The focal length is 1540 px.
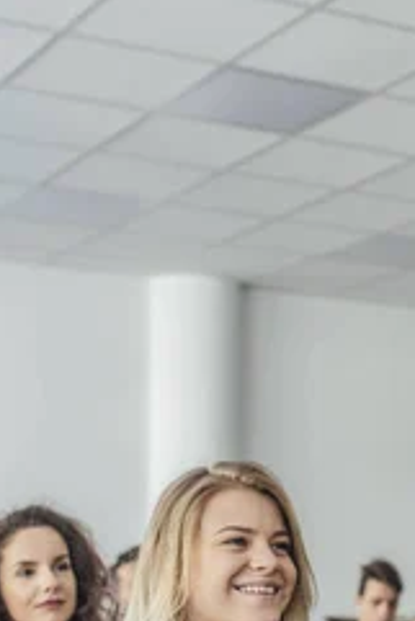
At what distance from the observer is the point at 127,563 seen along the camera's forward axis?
496 cm

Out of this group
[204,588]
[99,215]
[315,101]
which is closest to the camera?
[204,588]

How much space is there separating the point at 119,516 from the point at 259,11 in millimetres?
3959

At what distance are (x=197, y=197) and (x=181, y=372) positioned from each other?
1.69m

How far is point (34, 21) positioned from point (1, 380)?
3.44 meters

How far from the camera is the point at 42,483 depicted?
790cm

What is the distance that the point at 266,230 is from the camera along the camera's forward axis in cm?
719

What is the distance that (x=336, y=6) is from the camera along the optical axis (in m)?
4.56

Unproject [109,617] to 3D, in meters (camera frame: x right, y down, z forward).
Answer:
(-0.19, 0.58, 2.88)

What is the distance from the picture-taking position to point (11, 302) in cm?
795

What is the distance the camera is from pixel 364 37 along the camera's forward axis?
4.80 metres

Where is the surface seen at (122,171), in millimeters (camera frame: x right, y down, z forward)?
(-336, -550, 6250)

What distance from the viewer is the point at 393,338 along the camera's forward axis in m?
8.94

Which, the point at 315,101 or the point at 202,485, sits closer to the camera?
the point at 202,485

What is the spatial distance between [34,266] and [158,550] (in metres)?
6.32

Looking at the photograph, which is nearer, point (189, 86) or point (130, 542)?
point (189, 86)

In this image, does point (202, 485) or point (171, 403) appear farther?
point (171, 403)

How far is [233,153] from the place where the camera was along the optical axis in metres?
6.01

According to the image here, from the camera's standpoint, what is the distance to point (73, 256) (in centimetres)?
778

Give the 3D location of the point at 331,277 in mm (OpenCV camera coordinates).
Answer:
(656, -177, 8189)

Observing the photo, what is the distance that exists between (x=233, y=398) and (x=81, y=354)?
0.83 meters

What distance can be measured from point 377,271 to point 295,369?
883 mm

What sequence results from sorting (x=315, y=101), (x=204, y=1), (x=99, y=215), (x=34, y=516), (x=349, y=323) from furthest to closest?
(x=349, y=323) > (x=99, y=215) > (x=315, y=101) > (x=204, y=1) > (x=34, y=516)
